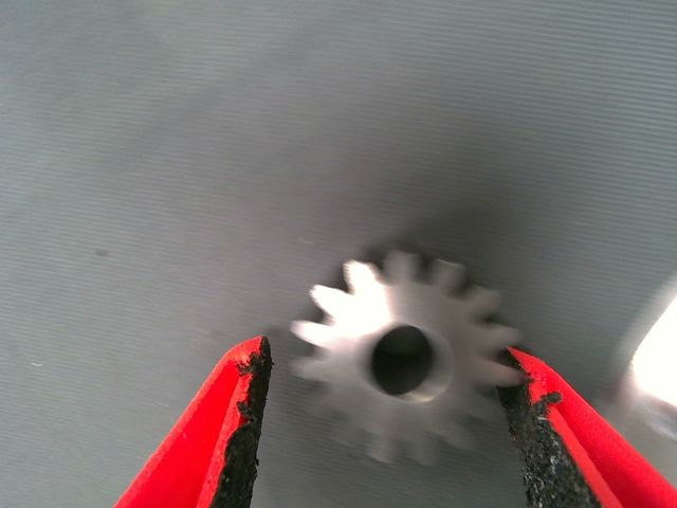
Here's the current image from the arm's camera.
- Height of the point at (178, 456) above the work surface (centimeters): 4.2
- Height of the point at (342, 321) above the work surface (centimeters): 1.7
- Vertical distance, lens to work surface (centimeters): 9.7
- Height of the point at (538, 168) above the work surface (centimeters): 0.0
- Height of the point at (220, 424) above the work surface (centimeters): 3.3
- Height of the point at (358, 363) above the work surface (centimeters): 1.9
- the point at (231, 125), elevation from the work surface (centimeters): 0.0
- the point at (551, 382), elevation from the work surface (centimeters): 2.0
